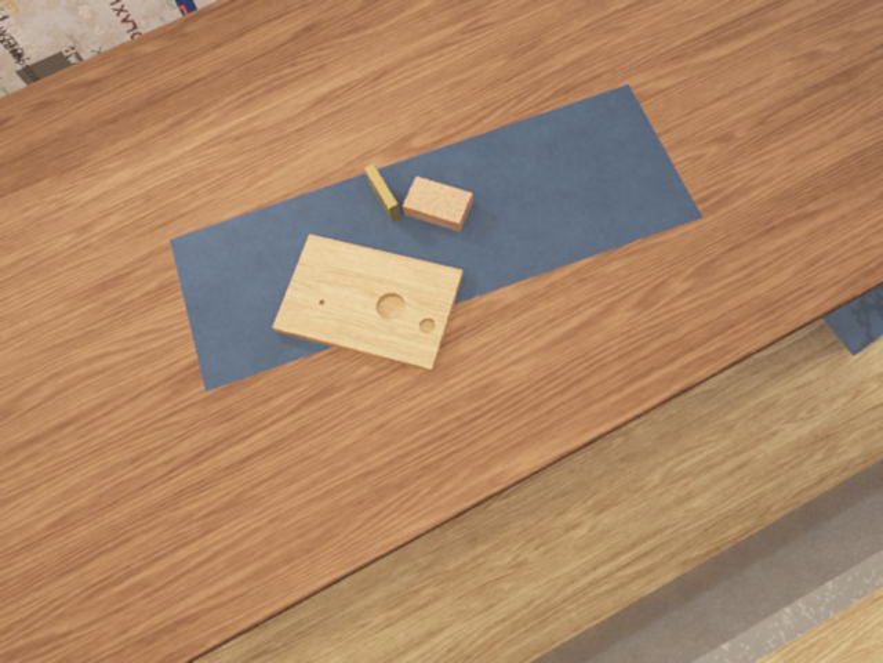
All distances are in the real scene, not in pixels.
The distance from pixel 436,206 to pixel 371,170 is 10 centimetres.
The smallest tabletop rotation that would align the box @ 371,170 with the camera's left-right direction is 61°.
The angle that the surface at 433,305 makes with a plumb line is 90°.
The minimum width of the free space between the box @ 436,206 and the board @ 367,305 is 6 centimetres.
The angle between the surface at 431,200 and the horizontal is 0°.
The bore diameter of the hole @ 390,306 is 4 centimetres.
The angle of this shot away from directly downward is 22°.
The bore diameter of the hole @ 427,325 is 2 centimetres.
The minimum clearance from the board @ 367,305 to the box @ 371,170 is 5 centimetres.
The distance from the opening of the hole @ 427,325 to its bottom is 1 centimetre.
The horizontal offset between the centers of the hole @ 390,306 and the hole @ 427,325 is 6 centimetres.
